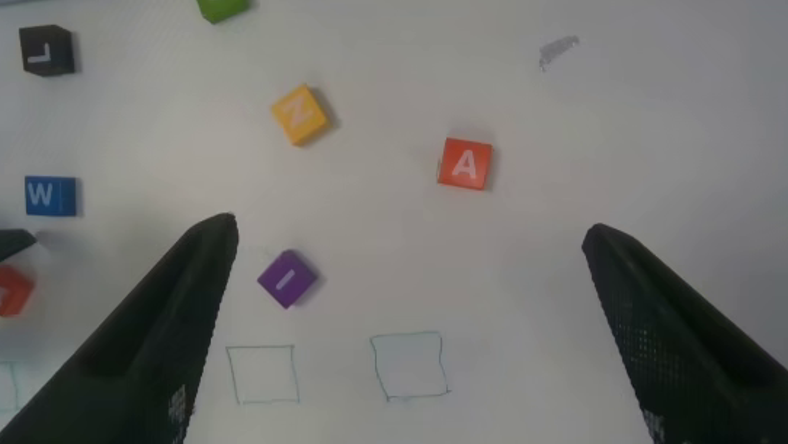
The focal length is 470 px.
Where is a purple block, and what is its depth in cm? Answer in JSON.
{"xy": [287, 278], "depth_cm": 32.8}
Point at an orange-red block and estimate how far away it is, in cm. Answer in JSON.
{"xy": [6, 287], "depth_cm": 35.9}
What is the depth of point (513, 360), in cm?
33.1
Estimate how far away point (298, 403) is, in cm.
35.5
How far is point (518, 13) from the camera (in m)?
0.30
